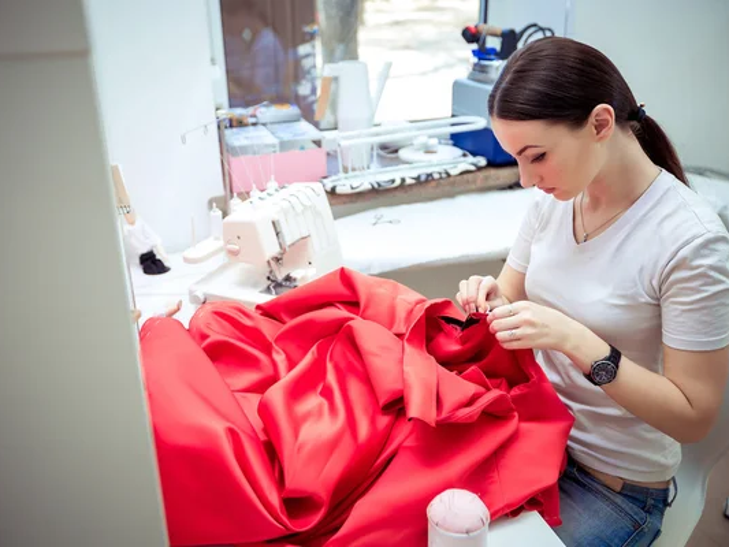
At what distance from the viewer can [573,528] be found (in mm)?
1182

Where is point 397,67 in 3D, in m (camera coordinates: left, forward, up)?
(-0.16, 3.21, 0.98)

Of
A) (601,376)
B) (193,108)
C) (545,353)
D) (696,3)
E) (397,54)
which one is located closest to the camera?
(601,376)

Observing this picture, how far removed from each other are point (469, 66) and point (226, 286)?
2102 millimetres

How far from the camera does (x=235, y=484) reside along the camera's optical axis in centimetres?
86

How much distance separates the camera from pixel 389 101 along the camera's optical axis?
323 centimetres

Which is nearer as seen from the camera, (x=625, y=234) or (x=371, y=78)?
(x=625, y=234)

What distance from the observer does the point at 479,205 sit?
2.68 m

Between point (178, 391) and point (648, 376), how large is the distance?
2.51 feet

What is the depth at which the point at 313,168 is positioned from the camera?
252 cm

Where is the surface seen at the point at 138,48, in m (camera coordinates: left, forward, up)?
(0.69, 2.06, 0.69)

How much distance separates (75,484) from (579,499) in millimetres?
1044

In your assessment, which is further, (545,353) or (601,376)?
(545,353)

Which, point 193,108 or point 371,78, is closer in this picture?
point 193,108

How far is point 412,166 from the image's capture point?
2738 millimetres

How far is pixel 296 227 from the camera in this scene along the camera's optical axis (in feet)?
5.49

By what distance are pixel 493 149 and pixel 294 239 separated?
136cm

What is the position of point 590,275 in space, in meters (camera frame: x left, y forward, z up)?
(-0.43, 1.28, 0.00)

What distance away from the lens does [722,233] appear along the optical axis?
1.14 meters

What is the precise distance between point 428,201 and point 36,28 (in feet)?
8.09

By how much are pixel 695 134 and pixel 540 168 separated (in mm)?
1996

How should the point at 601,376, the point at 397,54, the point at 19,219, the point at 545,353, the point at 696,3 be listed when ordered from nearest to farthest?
1. the point at 19,219
2. the point at 601,376
3. the point at 545,353
4. the point at 696,3
5. the point at 397,54

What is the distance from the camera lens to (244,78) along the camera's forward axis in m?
2.80
